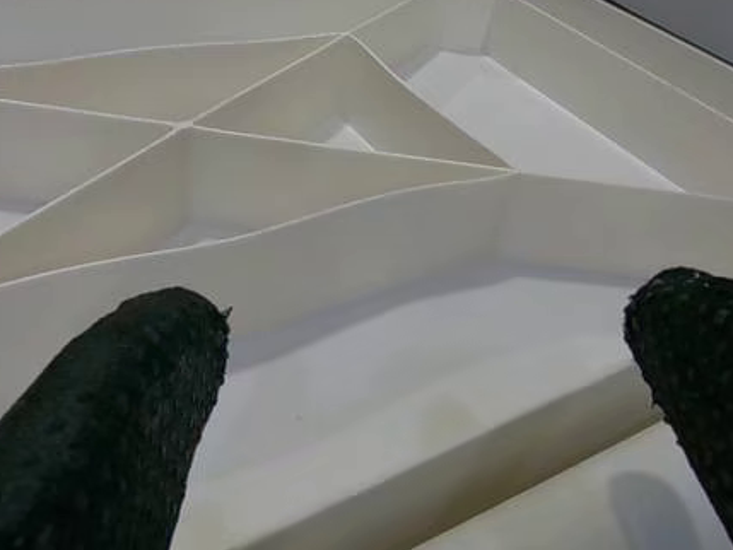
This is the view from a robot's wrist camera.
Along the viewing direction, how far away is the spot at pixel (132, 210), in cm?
18.8 cm
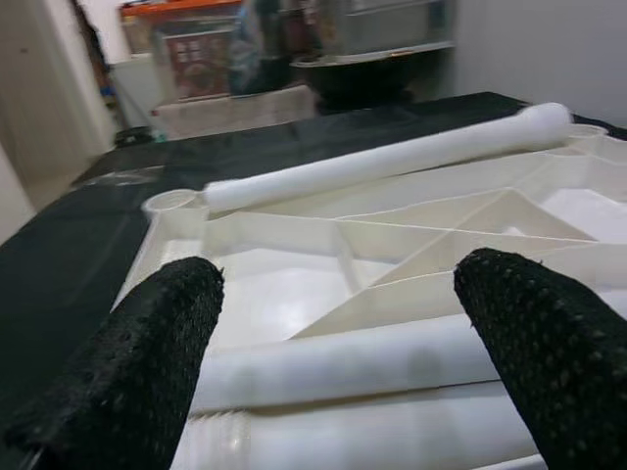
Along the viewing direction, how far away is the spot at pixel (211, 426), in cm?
15.5 cm
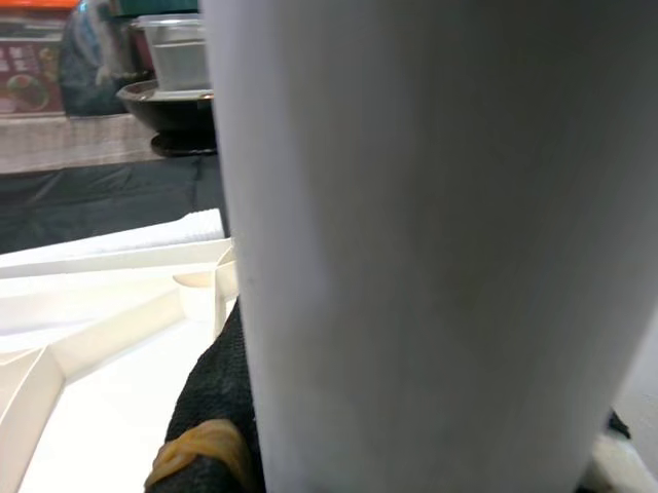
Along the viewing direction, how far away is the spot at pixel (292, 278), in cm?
5.4 cm
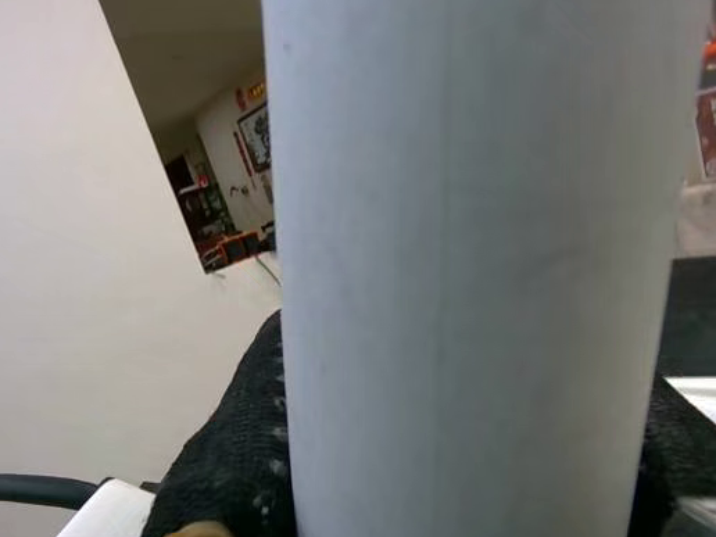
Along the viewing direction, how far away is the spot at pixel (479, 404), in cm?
6.0 cm
